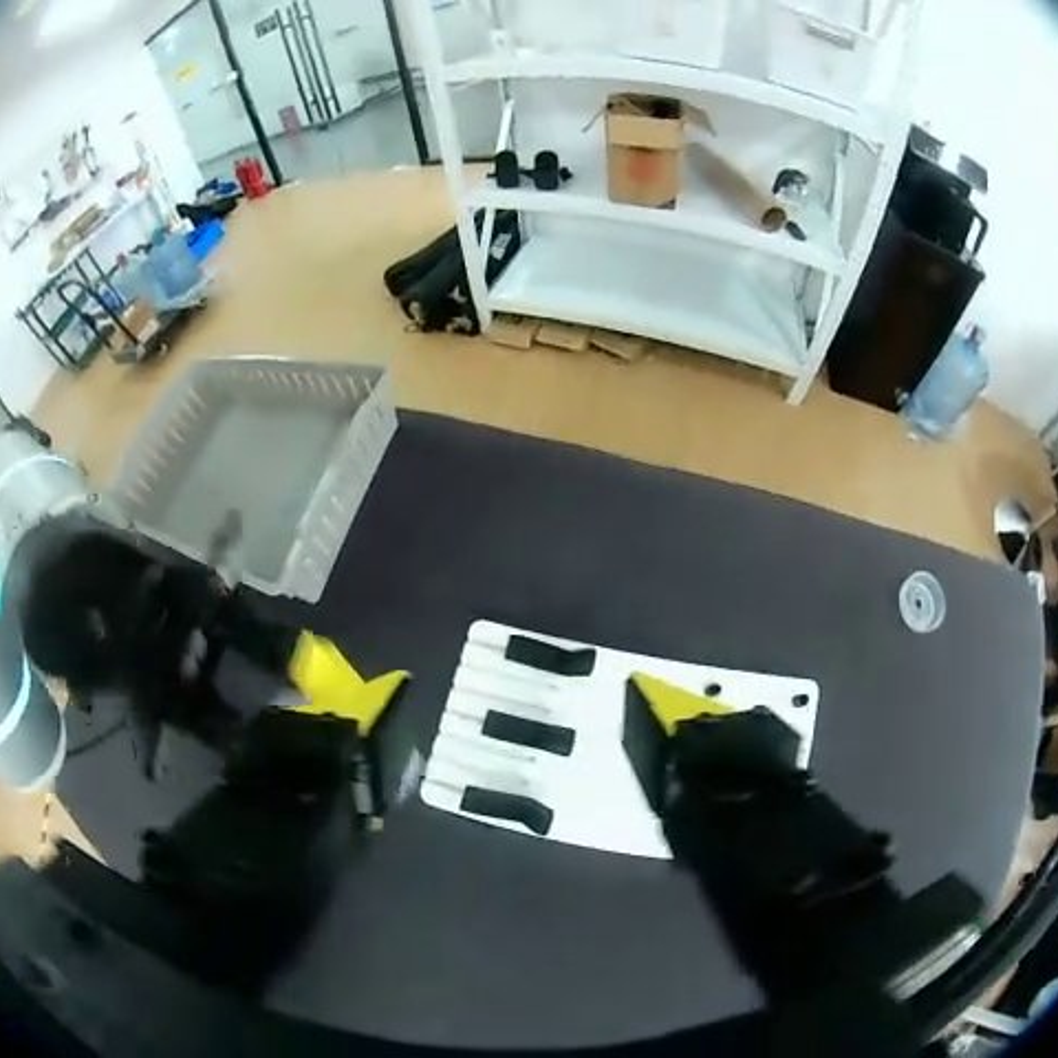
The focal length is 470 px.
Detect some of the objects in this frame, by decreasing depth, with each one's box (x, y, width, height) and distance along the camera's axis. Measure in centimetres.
red fire extinguisher: [234, 156, 37, 42], 260.7 cm
cardboard box: [487, 313, 53, 35], 155.1 cm
cardboard box: [533, 320, 58, 33], 151.0 cm
black bag: [384, 212, 138, 123], 150.7 cm
cardboard box: [591, 331, 57, 30], 146.8 cm
white metal shelf: [489, 225, 318, 152], 144.8 cm
white metal shelf: [465, 152, 381, 124], 96.9 cm
cardboard tube: [685, 143, 104, 88], 89.4 cm
cardboard box: [604, 93, 108, 116], 77.2 cm
gray plastic basket: [110, 357, 287, 245], 48.0 cm
black handle: [481, 710, 94, 46], 30.3 cm
black handle: [458, 785, 95, 50], 27.5 cm

